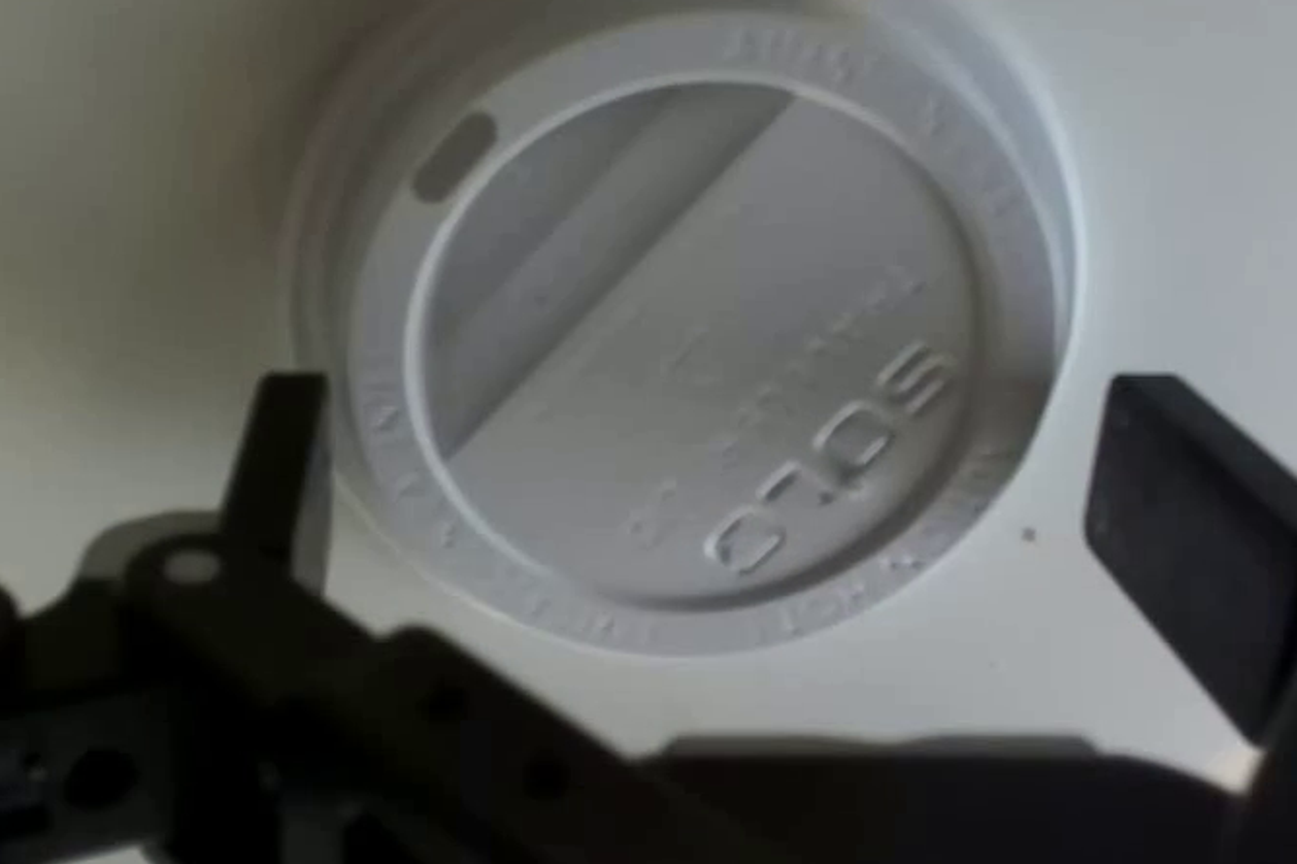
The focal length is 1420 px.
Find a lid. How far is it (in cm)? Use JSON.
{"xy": [684, 276], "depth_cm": 15.6}
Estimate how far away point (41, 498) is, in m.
0.18
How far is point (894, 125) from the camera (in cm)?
14.8
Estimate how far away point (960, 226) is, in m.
0.15
